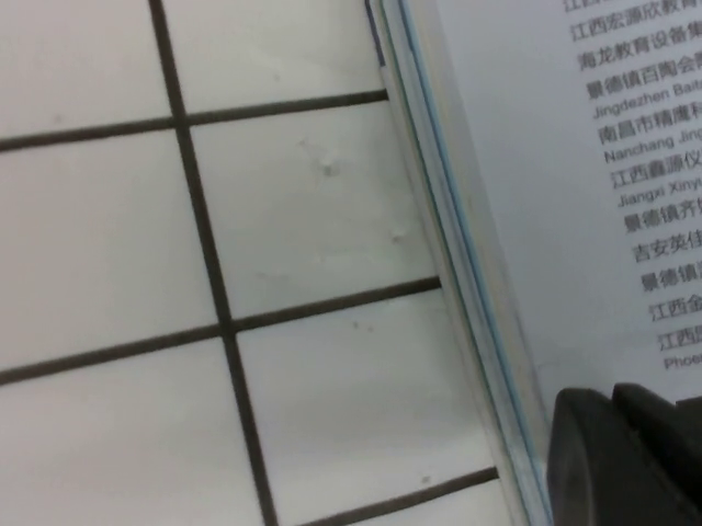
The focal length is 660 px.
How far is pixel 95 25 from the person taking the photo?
0.510 ft

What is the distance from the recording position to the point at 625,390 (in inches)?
4.33

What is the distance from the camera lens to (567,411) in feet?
0.348

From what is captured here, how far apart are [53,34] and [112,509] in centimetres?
10.8

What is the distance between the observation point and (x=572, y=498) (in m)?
0.101

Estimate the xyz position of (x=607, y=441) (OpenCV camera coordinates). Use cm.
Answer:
(3.6, 2.3, 9.1)

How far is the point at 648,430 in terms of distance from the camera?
0.311 ft

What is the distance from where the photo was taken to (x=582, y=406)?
10.3cm

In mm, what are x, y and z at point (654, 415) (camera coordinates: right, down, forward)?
(45, 21, 99)

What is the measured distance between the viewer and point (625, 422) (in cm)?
9.7

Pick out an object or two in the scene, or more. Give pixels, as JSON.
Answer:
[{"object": "page", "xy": [550, 164]}]

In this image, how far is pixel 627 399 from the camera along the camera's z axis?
10.5cm
